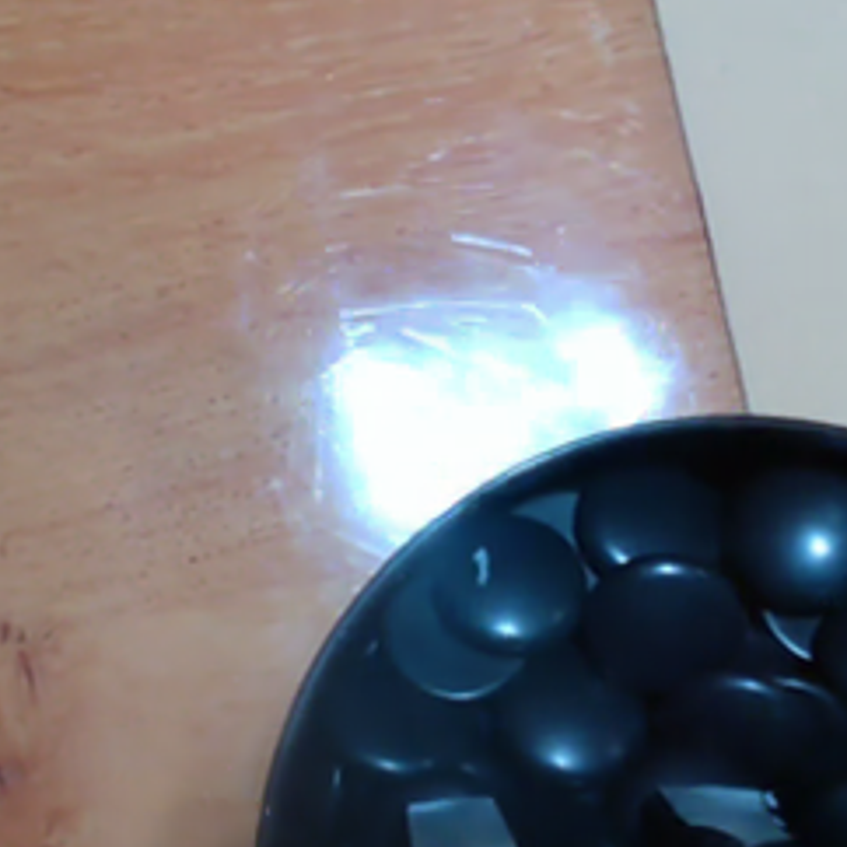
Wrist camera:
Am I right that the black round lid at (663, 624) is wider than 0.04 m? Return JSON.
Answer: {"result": false}
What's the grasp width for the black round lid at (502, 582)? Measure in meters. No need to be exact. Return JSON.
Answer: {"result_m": 0.02}
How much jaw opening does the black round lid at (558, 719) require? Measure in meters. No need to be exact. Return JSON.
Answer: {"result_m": 0.02}
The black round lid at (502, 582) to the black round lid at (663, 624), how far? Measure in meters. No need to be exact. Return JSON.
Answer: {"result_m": 0.02}
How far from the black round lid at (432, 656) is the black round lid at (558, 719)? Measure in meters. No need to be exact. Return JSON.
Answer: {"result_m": 0.02}
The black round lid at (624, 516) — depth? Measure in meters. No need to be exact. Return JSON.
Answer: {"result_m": 0.22}
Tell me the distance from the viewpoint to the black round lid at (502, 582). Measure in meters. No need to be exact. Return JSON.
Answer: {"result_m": 0.22}
